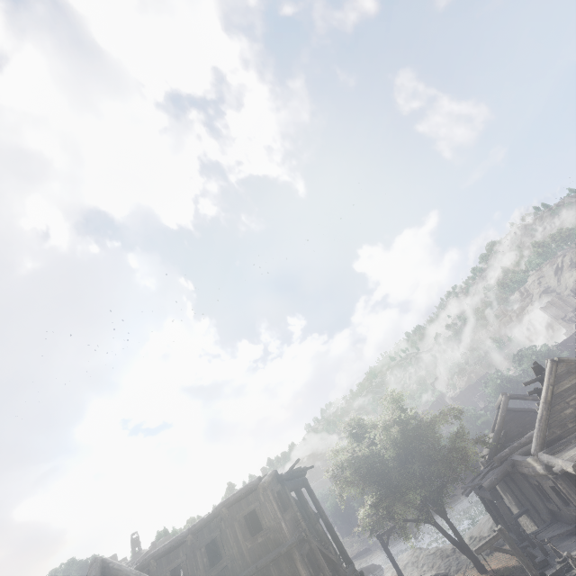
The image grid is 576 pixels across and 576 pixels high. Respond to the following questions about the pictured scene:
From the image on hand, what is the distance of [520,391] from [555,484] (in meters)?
52.5

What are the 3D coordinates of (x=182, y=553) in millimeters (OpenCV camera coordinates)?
(-5253, 13209, 14305)

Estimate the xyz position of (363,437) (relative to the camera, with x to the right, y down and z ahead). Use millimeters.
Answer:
(7086, 14130, 27156)

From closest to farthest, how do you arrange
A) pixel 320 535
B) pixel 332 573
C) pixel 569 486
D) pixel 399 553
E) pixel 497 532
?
pixel 497 532 < pixel 569 486 < pixel 320 535 < pixel 332 573 < pixel 399 553

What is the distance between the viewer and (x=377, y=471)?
22.3 m

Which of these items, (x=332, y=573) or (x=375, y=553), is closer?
(x=332, y=573)

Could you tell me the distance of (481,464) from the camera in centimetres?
2428

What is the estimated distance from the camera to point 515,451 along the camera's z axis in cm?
1841

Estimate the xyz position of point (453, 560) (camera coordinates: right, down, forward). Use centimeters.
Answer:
(1432, 2360, 2497)

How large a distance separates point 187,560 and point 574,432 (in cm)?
2001

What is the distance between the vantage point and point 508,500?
22.6m

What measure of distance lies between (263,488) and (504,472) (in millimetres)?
14630

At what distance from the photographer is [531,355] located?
5934 centimetres

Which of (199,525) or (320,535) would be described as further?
(320,535)

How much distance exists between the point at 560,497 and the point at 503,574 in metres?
10.2

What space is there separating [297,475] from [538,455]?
1289 centimetres

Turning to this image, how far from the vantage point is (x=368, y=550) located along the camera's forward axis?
47125mm

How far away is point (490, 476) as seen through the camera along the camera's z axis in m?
18.0

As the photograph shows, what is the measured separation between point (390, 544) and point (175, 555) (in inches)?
1856

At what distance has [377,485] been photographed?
24.6 meters

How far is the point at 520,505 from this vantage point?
20.2 metres

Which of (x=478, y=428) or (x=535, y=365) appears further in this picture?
(x=478, y=428)

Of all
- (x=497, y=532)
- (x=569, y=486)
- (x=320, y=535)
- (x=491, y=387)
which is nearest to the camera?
(x=497, y=532)
